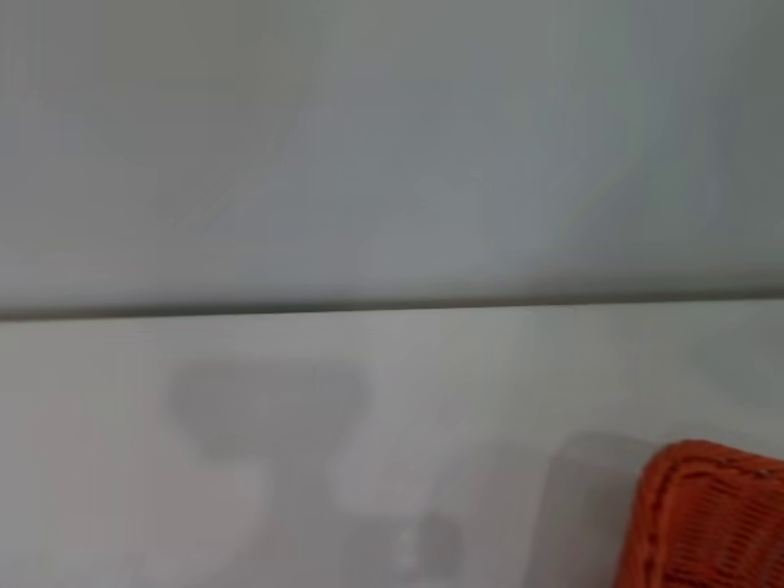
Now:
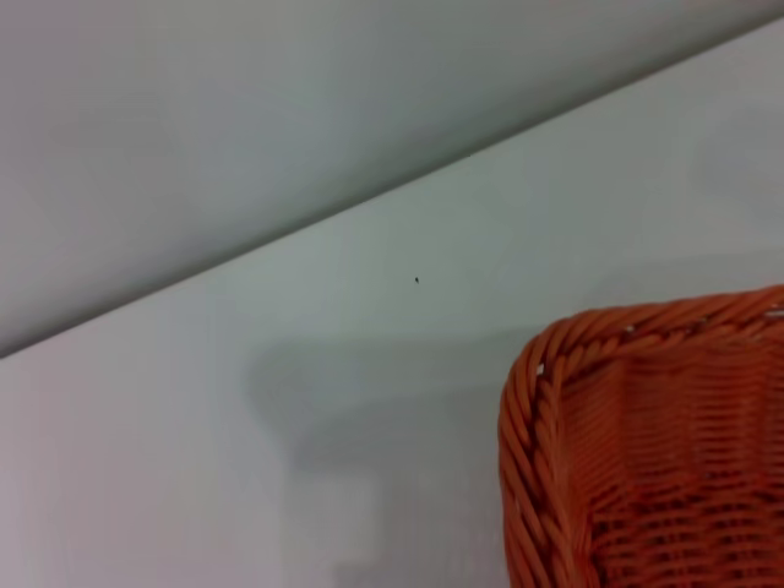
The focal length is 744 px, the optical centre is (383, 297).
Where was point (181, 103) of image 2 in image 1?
[486, 211]
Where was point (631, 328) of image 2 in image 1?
[725, 462]
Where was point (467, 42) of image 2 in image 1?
[660, 235]
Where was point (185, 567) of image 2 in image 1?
[357, 501]
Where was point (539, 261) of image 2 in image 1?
[647, 394]
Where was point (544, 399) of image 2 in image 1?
[667, 482]
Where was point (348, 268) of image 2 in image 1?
[514, 346]
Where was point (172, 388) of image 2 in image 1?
[375, 379]
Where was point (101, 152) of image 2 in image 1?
[423, 219]
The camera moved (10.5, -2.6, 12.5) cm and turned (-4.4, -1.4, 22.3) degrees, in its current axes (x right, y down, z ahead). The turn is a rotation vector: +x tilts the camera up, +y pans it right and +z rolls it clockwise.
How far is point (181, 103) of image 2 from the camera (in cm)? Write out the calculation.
Match in image 1: (486, 211)
Lens distortion: small
Corrected for the turn = (486, 211) rotated by (4.4, 1.4, -22.3) degrees = (453, 117)
Disparity in x = 453 - 181 = 272 px
Pixels from centre = 453 - 383 = 70 px
Depth = (focal length * move right - pixels from centre * move ahead) / disparity = (744 * 10.5 - 70 * 12.5) / 272 = (7812 - 875) / 272 = 6937 / 272 = 25.5 cm
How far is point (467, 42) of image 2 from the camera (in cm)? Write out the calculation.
Match in image 1: (660, 235)
Lens distortion: small
Corrected for the turn = (660, 235) rotated by (4.4, 1.4, -22.3) degrees = (628, 71)
Disparity in x = 628 - 467 = 161 px
Pixels from centre = 628 - 383 = 245 px
Depth = (focal length * move right - pixels from centre * move ahead) / disparity = (744 * 10.5 - 245 * 12.5) / 161 = (7812 - 3062.5) / 161 = 4749.5 / 161 = 29.5 cm
